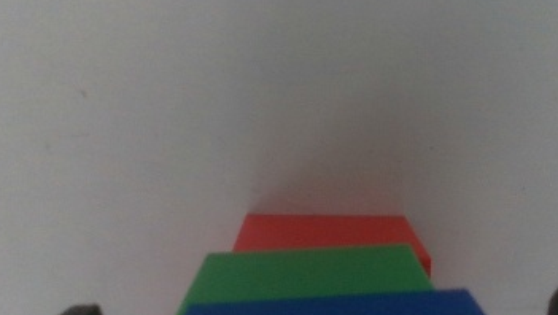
Between the point at (286, 215) and the point at (374, 34), how far is it?
A: 2.9 cm
B: 6.0 cm
=> B
Give the depth of the point at (539, 213) relative to the camera.
A: 33.0 cm
B: 21.8 cm
=> B
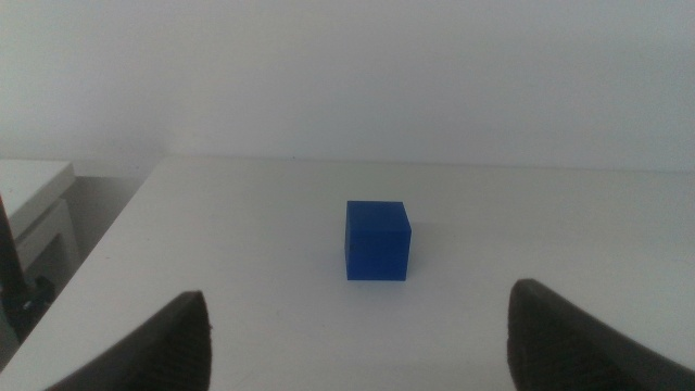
Between the point at (682, 226) and the point at (168, 350), how far is it?
A: 87.9 cm
B: 58.1 cm
C: 38.3 cm
D: 25.3 cm
=> B
Give the depth of the point at (326, 174) relative to the camera.
A: 20.3 cm
B: 60.1 cm
C: 34.9 cm
=> B
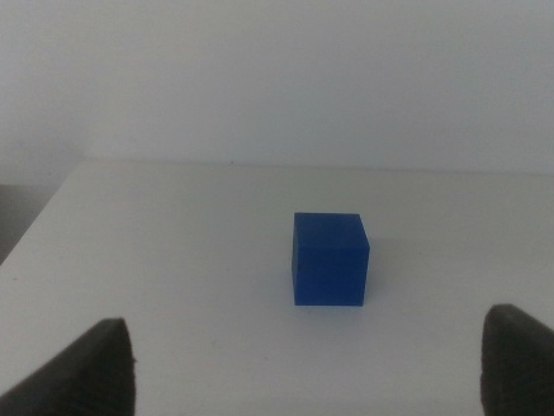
Between the point at (345, 409) and the point at (240, 296), how far is it?
A: 5.8 cm
B: 12.4 cm
=> B
Give the depth of the point at (273, 312) relative to the camera.
A: 40.5 cm
B: 11.3 cm
C: 21.4 cm
D: 76.8 cm
=> A
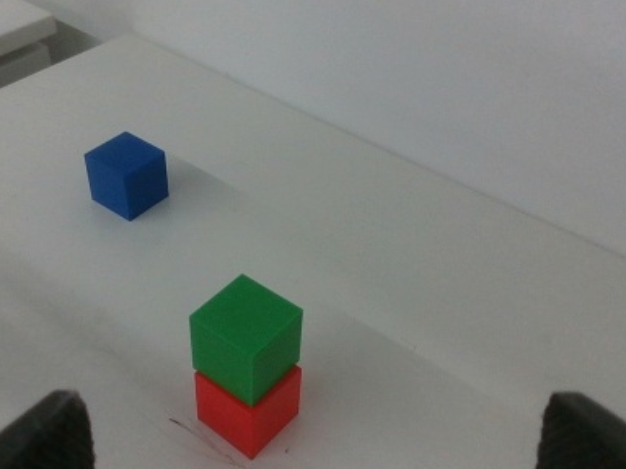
Between the point at (605, 365) and the point at (579, 267), how far is it?
A: 18.7 cm
B: 10.2 cm
=> B
Give the depth of the point at (579, 284) relative to the camera.
A: 205.6 cm
B: 63.5 cm
C: 139.0 cm
D: 94.0 cm
=> B
